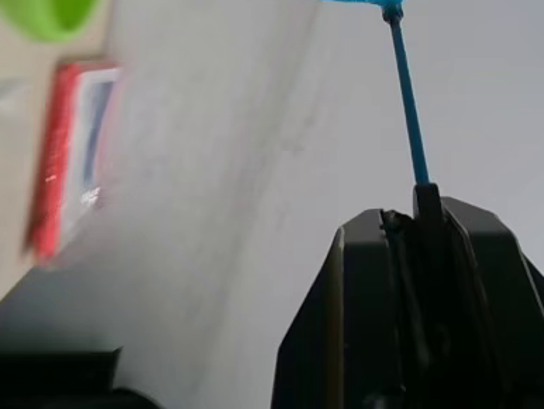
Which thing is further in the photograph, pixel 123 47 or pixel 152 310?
pixel 152 310

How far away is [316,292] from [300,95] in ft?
1.927

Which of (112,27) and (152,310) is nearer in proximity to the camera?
(112,27)

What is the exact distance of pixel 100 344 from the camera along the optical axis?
0.869 m

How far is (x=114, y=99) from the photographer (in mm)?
632

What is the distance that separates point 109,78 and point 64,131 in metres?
0.089

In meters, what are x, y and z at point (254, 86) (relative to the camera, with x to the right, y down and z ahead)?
(-0.019, -0.135, 0.644)

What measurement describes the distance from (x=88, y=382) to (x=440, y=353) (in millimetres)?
836

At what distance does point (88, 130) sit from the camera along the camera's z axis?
22.25 inches

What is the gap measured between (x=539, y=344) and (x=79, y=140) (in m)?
0.545

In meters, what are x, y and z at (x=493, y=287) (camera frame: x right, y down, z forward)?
(0.027, 0.010, 0.064)

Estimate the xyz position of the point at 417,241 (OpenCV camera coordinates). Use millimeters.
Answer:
(21, 5, 78)

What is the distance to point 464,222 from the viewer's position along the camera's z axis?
7.5 cm

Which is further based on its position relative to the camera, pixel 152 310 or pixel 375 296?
pixel 152 310

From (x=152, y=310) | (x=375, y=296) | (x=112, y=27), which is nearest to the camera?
(x=375, y=296)

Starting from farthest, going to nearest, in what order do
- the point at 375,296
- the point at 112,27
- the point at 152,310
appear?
the point at 152,310, the point at 112,27, the point at 375,296

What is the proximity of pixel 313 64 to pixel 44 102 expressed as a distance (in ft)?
0.935

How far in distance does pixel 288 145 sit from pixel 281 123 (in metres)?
0.030

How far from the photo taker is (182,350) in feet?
2.811

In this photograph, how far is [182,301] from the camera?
830 mm

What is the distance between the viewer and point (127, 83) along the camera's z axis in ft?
2.092

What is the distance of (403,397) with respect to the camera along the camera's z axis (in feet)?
0.198

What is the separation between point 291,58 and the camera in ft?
2.037
